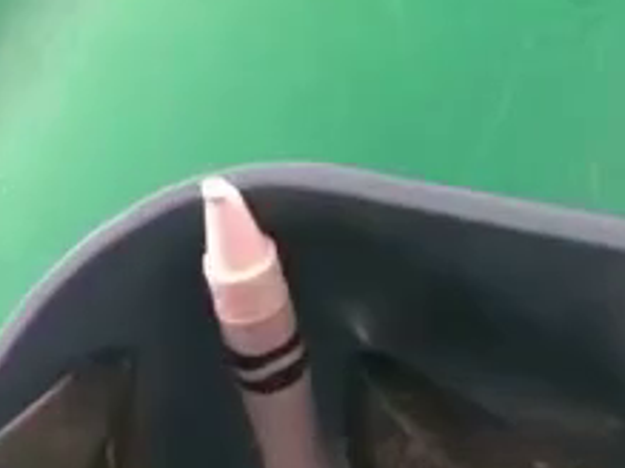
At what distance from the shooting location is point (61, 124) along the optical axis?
0.205 m

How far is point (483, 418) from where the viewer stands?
8.9 cm

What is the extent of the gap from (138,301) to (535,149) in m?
0.094

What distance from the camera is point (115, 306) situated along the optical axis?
103mm

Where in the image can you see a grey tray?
(609,323)

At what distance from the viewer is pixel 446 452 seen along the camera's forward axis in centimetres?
8.1

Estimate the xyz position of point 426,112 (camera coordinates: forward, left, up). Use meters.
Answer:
(0.182, -0.021, 0.023)

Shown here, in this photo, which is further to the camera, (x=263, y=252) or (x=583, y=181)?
(x=583, y=181)

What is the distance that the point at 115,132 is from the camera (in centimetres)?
20.0

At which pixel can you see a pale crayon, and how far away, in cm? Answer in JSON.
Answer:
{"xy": [258, 378], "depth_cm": 10.2}

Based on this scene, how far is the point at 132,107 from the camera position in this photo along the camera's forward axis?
0.201 metres

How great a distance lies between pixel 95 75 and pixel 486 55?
85 millimetres

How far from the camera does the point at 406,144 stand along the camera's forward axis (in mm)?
181

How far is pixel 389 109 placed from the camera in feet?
0.604

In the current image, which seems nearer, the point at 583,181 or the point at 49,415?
the point at 49,415

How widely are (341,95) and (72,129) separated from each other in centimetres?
6.2

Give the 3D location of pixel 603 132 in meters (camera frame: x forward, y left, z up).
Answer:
(0.172, -0.050, 0.018)

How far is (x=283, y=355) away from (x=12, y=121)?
13.4 centimetres

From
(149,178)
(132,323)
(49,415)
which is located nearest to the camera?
(49,415)
